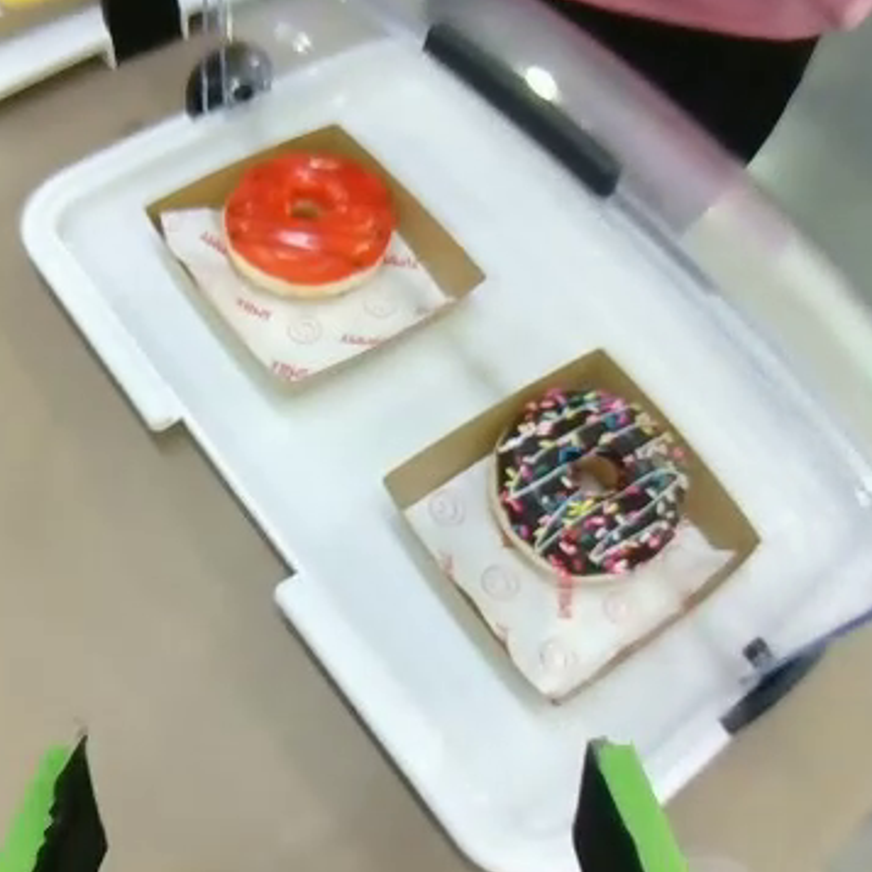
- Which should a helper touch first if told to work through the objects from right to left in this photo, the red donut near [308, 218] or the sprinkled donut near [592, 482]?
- The sprinkled donut
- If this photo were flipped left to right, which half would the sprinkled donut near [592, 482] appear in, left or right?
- Left
